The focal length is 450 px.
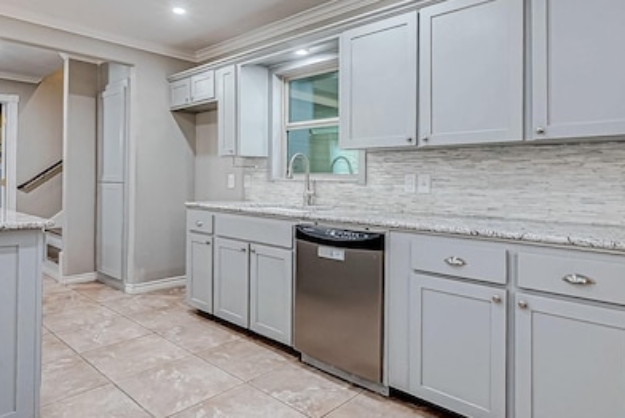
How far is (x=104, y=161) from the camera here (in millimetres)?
4627

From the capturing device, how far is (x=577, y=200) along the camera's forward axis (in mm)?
2304

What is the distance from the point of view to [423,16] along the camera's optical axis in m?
2.46

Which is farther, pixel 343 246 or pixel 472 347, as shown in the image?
pixel 343 246

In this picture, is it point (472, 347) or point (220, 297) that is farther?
point (220, 297)

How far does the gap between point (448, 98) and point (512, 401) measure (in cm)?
147

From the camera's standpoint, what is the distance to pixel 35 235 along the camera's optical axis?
6.70ft

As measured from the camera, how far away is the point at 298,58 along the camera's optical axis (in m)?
3.49

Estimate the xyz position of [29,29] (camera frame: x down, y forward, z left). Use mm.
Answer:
(-1485, 3502, 2339)

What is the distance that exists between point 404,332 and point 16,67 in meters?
5.43

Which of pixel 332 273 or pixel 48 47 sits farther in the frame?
pixel 48 47

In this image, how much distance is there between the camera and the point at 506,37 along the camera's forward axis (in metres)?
2.18

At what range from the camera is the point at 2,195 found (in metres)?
5.63

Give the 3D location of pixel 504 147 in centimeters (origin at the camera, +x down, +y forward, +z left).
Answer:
(-35, 252, -107)

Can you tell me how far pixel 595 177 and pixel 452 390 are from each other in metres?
1.24

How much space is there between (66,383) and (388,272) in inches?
73.3

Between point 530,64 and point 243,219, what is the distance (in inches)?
78.6

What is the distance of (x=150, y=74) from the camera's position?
4.31 meters

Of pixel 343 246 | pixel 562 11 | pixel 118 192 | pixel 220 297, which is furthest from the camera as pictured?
pixel 118 192

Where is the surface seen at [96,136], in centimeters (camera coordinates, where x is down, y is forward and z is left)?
(-80, 473, 235)

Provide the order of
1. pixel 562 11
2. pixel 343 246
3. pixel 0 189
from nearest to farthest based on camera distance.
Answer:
pixel 562 11
pixel 343 246
pixel 0 189

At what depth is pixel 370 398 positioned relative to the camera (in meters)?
2.44

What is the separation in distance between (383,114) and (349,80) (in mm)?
353
